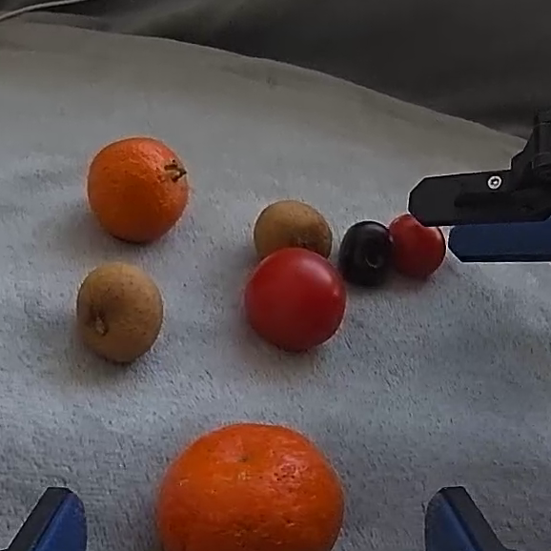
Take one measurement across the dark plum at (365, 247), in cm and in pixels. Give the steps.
Real span ~ 2.5 cm
Endpoints: (365, 220), (365, 288)
Span in the image = 288 - 220 = 68 px
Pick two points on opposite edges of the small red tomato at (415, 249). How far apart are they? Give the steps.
Real span ~ 2.3 cm
Endpoints: (390, 236), (442, 263)
Span in the image = sqrt((442 - 390)**2 + (263 - 236)**2) = 59 px
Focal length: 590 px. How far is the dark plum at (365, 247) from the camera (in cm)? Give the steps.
Distance = focal length * real span / span in the image = 590 * 2.5 / 68 = 21.7 cm
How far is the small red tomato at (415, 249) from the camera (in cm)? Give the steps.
Distance = focal length * real span / span in the image = 590 * 2.3 / 59 = 23.0 cm
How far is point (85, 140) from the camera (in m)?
0.236
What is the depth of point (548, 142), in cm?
14.2
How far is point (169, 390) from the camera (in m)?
0.162
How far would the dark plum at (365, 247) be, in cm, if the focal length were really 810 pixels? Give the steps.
Distance = focal length * real span / span in the image = 810 * 2.5 / 68 = 29.8 cm
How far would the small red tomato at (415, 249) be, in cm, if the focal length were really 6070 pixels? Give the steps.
Distance = focal length * real span / span in the image = 6070 * 2.3 / 59 = 236.6 cm
